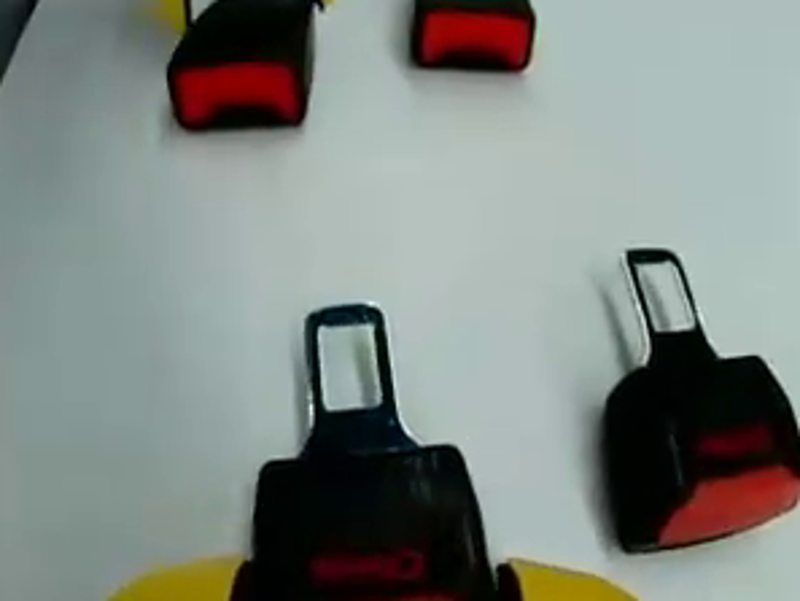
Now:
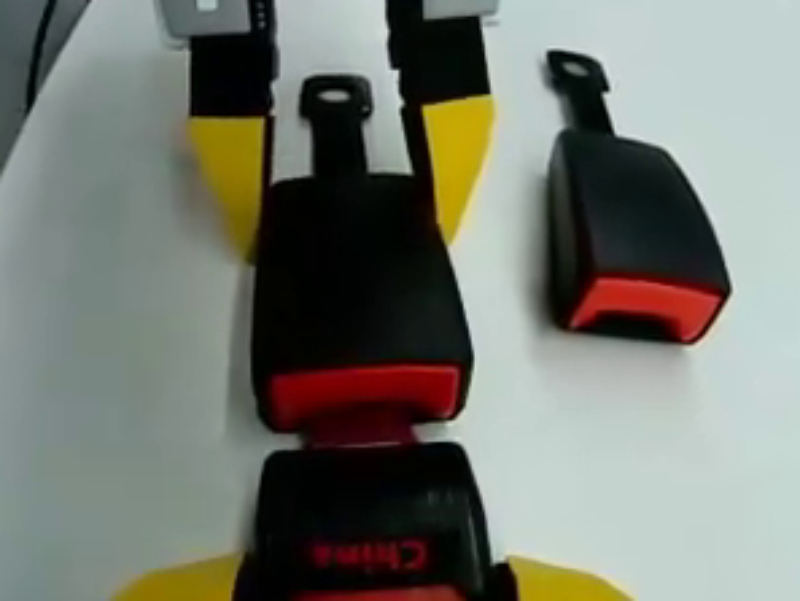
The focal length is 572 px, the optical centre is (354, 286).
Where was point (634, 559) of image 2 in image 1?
[490, 193]
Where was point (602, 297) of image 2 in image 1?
[435, 31]
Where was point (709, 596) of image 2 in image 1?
[566, 224]
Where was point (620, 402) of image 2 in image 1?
[469, 106]
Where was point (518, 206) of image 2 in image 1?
[389, 11]
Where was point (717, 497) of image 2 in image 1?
[561, 161]
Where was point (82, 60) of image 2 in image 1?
out of view
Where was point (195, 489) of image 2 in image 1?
[159, 178]
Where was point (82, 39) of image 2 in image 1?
out of view
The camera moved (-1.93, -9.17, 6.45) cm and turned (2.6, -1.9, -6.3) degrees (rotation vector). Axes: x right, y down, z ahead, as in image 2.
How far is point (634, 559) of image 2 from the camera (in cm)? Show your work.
In image 1: (490, 193)
Lens distortion: too large to triangulate
Depth ≈ 12.9 cm
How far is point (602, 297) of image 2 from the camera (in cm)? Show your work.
In image 1: (435, 31)
Lens distortion: too large to triangulate
Depth ≈ 15.2 cm
